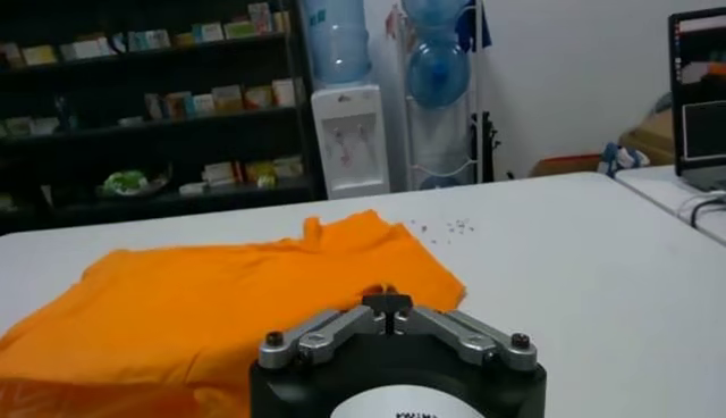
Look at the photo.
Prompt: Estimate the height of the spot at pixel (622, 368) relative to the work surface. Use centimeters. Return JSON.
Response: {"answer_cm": 0.0}

